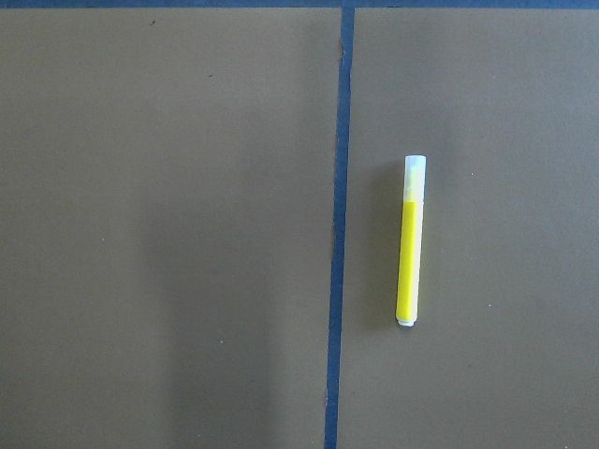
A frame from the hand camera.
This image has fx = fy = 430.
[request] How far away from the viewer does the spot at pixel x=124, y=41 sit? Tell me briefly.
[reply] Estimated at 35.7 centimetres.
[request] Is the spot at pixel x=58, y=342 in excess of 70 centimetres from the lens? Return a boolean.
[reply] false
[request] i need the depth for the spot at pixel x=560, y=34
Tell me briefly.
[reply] Estimated at 33.3 centimetres.
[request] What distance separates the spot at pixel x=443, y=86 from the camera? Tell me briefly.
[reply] About 34.0 centimetres.
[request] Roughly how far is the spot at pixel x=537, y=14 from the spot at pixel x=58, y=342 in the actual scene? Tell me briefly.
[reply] About 47.2 centimetres apart.
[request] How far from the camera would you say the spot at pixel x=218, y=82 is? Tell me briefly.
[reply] 35.3 centimetres.
